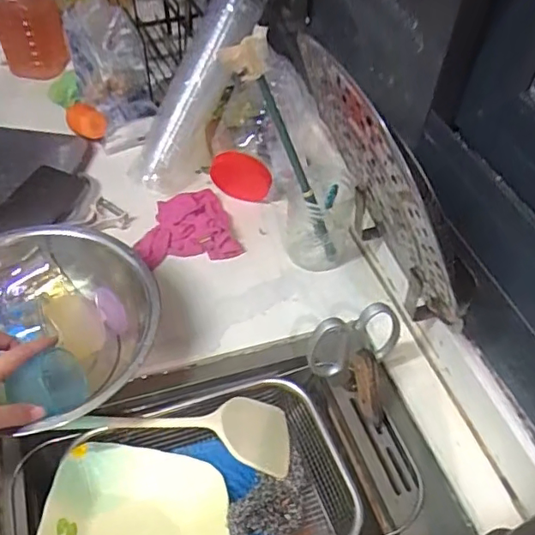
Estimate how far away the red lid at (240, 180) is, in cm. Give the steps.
Opposite edges: (209, 176), (271, 176)
Actual size ≈ 9.3 cm
Size in the image = 271 - 209 = 62 px
Focal length ≈ 540 px
Depth = focal length × actual size / size in the image = 540 × 9.3 / 62 = 81.0 cm
